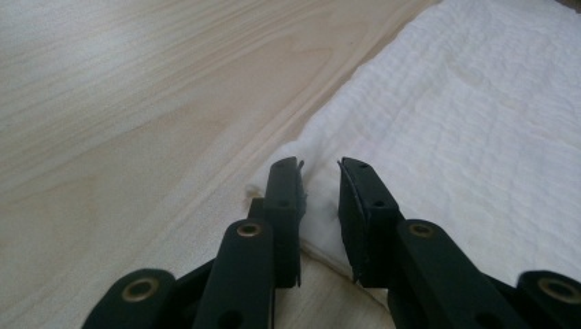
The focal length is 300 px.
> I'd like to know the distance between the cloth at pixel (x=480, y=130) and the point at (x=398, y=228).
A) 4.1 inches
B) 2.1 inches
A
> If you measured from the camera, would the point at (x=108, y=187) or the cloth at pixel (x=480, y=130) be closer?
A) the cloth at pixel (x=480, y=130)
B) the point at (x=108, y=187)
B
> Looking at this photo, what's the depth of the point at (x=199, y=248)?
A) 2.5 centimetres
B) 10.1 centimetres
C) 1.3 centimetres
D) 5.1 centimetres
B
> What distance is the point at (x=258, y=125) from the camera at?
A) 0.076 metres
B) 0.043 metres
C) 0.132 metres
C
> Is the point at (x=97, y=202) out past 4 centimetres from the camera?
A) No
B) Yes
B
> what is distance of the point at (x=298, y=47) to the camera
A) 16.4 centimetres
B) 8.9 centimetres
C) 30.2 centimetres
A
